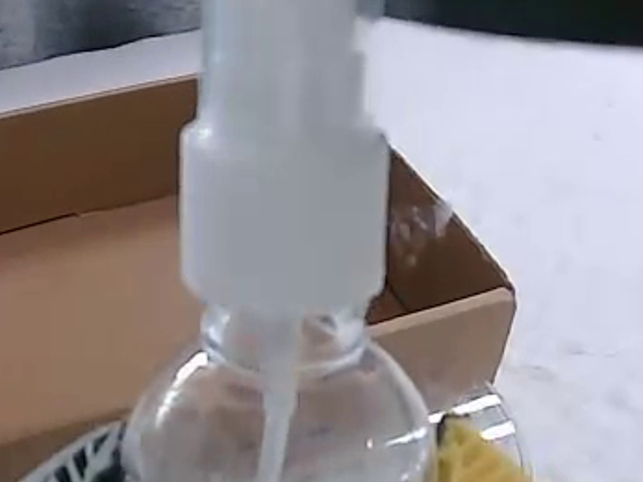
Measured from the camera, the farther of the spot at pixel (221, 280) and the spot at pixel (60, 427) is the spot at pixel (60, 427).
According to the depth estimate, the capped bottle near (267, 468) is 10.9 centimetres from the camera.
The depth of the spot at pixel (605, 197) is 41.7 centimetres.
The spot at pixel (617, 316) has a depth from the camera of 35.7 centimetres.
